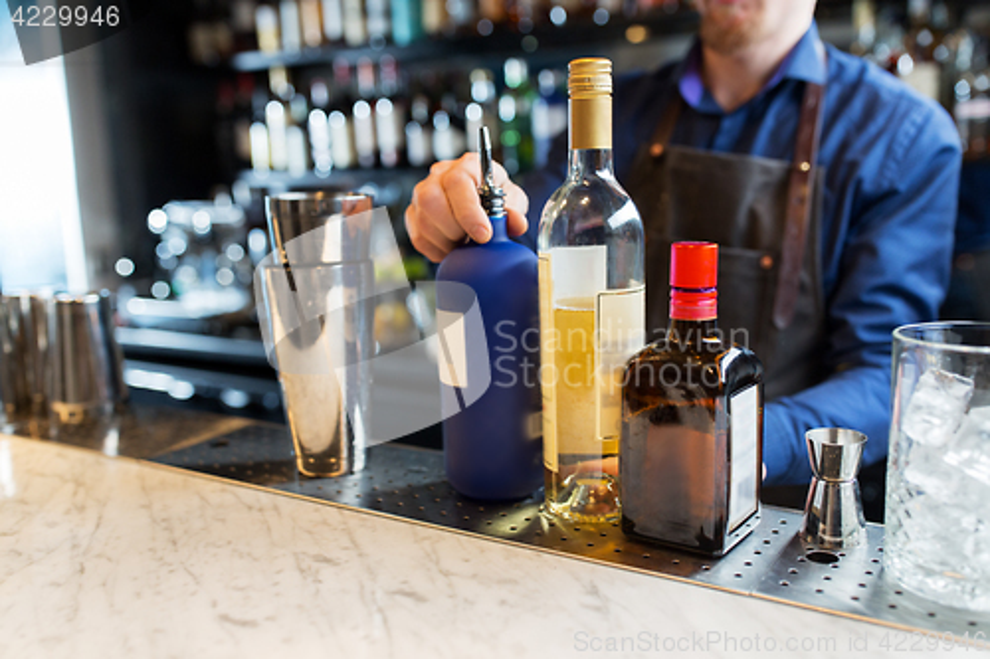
Operator: What depth does the camera see the amber liqueur bottle at (692, 420) at?
Robot: 0.731 meters
Operator: Between the stainless steel jigger at (834, 489) and the metal cocktail shaker at (321, 323), what's closest to the camera?
Robot: The stainless steel jigger
Operator: Please report the distance between the lens and the blue bottle at (492, 359).
Robot: 0.827 meters
Operator: Quick one: depth of the wine bottle at (587, 307)?
Robot: 0.790 meters
Operator: Point (8, 347) closer than point (535, 382)?
Robot: No
Operator: Tell me how far into the scene point (927, 432) sits, measured from the camera.
Robot: 0.685 meters
